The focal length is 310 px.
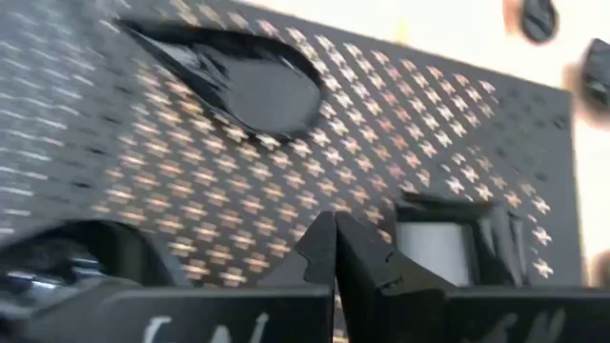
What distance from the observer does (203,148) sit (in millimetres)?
144

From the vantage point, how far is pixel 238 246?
13.4 centimetres

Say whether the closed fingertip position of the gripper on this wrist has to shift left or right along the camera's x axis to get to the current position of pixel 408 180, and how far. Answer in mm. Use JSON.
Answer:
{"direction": "right", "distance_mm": 40}

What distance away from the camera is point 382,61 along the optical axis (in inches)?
6.77

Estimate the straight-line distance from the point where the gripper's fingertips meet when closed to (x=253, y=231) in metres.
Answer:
0.044

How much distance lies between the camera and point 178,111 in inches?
5.77

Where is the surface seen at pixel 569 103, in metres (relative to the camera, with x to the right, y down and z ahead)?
(0.158, -0.043, 0.183)

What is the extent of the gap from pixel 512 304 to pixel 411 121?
0.459 feet

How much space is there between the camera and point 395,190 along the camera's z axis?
0.497 ft

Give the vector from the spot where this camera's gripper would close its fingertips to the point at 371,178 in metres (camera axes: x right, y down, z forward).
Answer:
(0.021, -0.017, 0.042)

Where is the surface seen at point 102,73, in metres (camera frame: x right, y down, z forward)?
(-0.098, -0.048, 0.146)

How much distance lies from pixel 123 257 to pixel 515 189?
0.619 ft

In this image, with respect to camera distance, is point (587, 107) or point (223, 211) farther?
point (587, 107)

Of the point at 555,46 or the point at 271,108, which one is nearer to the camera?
the point at 271,108

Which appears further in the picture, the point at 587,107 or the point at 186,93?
the point at 587,107

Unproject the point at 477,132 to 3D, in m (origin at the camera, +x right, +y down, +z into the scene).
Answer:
(0.093, -0.023, 0.168)

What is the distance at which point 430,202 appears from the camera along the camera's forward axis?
14.4 centimetres

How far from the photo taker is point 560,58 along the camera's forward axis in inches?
15.01

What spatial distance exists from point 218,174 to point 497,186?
0.141 meters

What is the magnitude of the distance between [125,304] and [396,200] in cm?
13.2

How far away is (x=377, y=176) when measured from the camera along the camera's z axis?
0.152 metres

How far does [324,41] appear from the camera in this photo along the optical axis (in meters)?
0.170

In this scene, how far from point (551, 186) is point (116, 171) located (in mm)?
218

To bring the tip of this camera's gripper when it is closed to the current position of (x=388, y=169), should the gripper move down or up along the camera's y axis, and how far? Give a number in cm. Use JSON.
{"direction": "up", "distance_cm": 2.2}

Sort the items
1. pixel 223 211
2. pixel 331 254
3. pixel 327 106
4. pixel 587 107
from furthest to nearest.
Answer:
pixel 587 107, pixel 327 106, pixel 223 211, pixel 331 254

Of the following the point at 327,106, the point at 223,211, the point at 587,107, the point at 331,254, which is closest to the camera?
the point at 331,254

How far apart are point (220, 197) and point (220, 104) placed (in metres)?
0.044
